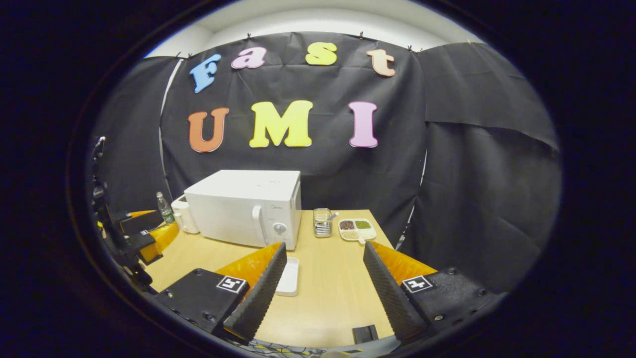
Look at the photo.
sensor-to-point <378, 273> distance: 9.4 cm
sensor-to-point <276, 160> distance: 87.9 cm
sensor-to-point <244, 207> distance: 44.2 cm
